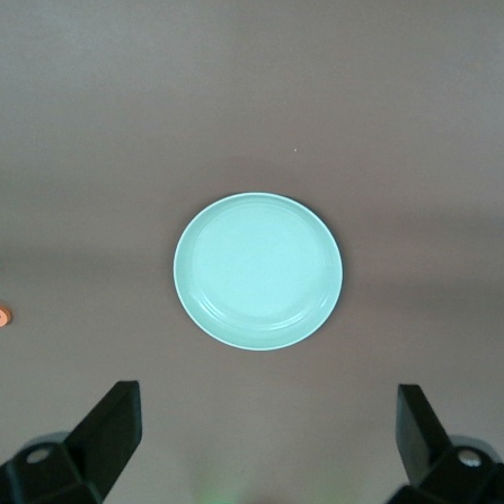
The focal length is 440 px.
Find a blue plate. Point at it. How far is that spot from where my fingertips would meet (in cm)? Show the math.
Where the fingertips would meet: pixel (272, 393), depth ≈ 16.4 cm
Blue plate: pixel (257, 262), depth ≈ 53.2 cm
Ahead = object depth - fingertip depth = 53.2 - 16.4 = 36.8 cm
Right of the fingertips ≈ -4.3 cm
Down from the fingertips ≈ -2.7 cm
Straight-line distance = sqrt(ahead^2 + right^2 + down^2) = sqrt(36.8^2 + (-4.3)^2 + (-2.7)^2) = 37.1 cm
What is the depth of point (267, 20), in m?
0.458
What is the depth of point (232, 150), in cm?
49.7
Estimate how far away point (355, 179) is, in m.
0.504
